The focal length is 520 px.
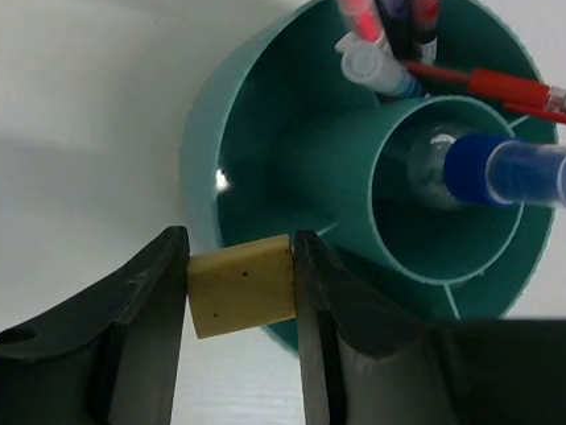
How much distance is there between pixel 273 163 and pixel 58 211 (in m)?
0.103

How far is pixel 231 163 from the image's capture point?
241mm

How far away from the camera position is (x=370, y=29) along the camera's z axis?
160mm

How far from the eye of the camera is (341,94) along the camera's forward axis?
20.2cm

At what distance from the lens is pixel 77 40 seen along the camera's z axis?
0.750 feet

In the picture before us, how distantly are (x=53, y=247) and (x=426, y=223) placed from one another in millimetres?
168

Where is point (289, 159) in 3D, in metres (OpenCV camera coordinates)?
(0.003, -0.023, 0.220)

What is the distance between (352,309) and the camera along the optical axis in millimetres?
88

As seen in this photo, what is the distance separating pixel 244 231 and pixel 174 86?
8.0 centimetres

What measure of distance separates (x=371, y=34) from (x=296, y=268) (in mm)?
80

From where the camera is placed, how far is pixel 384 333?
0.075 m

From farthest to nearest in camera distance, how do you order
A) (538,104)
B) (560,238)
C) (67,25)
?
(560,238) → (67,25) → (538,104)

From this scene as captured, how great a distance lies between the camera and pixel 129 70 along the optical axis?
23.9 cm

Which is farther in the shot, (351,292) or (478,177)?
(478,177)

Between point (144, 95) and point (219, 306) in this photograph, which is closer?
point (219, 306)

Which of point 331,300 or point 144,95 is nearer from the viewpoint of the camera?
point 331,300

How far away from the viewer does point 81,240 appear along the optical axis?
242mm

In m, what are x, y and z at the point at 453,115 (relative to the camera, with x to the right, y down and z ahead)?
(0.058, -0.033, 0.176)

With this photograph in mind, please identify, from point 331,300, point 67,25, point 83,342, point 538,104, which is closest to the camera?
point 83,342

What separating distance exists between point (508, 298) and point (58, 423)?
200mm

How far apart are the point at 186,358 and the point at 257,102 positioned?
0.445 ft

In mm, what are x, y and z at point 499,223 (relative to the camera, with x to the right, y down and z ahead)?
(76, 4, 184)

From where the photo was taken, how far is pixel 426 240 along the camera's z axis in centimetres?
19.7
